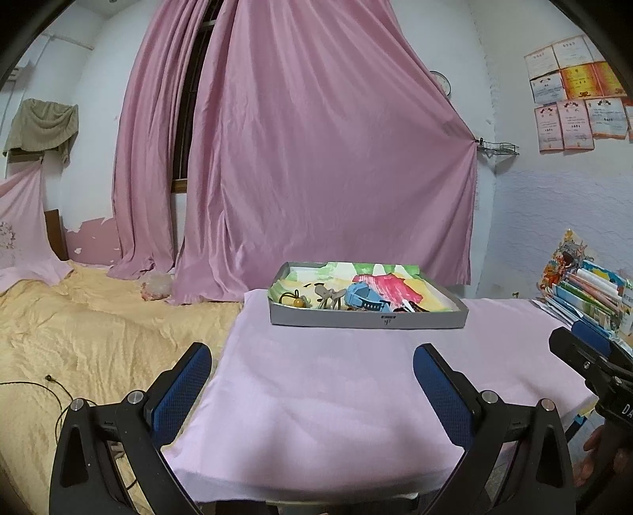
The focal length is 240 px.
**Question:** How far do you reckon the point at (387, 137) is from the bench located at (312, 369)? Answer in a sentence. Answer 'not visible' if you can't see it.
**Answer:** not visible

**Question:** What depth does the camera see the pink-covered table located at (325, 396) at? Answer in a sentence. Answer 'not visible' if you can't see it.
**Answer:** The picture puts the pink-covered table located at (325, 396) at a depth of 23.5 cm.

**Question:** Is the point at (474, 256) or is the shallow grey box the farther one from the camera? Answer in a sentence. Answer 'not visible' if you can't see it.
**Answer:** Comparing the point at (474, 256) with the shallow grey box, the object at greater depth is the point at (474, 256).

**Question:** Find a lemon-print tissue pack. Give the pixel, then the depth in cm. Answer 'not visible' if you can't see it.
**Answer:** not visible

